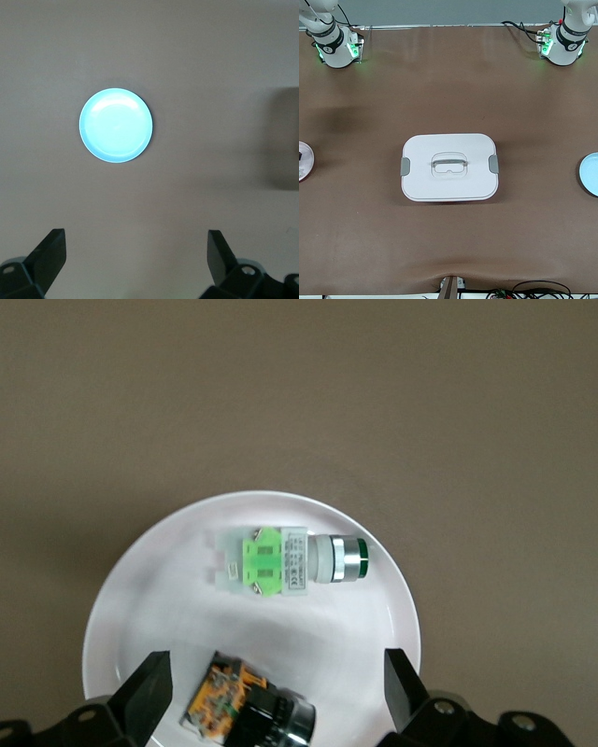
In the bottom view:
(1) Is the pink plate at (168, 579) at a distance of less than 110 mm from the tips of the gripper fingers?
A. No
B. Yes
Solution: B
(2) Which direction, left or right, aligns the end effector with the orange switch at (245, 708)?
A. right
B. left
Solution: B
(3) From the hand camera, give the orange switch at (245, 708)'s vertical offset from the gripper centerline.
A. up 40 mm
B. down 40 mm
Solution: B
(4) would 10 mm of forward travel leave the gripper short of the orange switch at (245, 708)
A. Yes
B. No
Solution: A
